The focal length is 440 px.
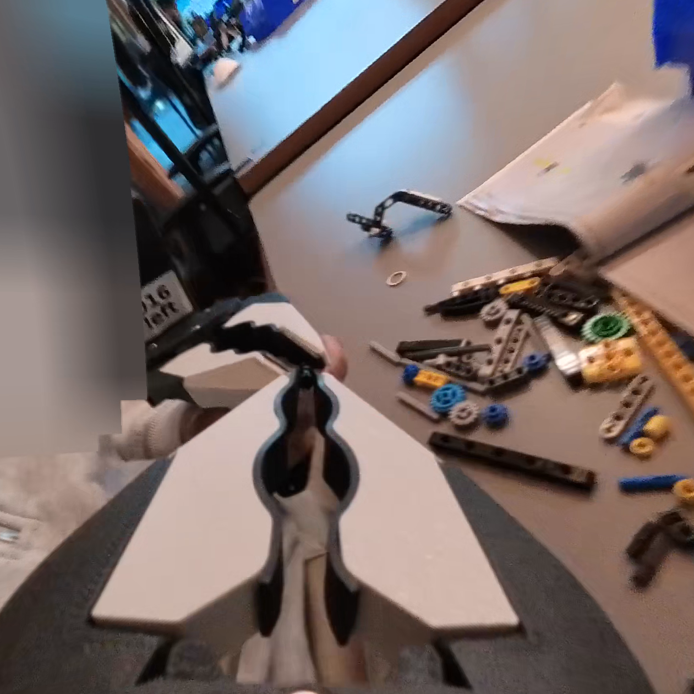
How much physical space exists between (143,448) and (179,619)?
300mm

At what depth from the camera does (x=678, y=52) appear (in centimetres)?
33.7

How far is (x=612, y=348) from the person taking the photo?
24.6cm

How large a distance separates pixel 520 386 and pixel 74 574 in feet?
0.822

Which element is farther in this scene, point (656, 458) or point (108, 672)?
point (656, 458)

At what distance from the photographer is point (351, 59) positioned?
2.784 feet

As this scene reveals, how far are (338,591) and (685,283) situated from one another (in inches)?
10.21

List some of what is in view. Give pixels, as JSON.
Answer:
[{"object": "small black peg", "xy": [304, 379]}]

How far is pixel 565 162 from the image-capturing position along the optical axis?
379 mm

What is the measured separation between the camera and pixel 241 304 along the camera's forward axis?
263mm

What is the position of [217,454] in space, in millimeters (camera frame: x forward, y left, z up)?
(91, 28, -24)

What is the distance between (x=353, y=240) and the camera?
494mm

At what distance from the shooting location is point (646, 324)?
9.83 inches

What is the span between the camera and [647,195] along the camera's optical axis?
276 mm

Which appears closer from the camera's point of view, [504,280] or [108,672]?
[108,672]

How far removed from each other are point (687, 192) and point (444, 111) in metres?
0.364

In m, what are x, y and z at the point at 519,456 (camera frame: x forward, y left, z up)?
(0.228, -0.086, -0.058)
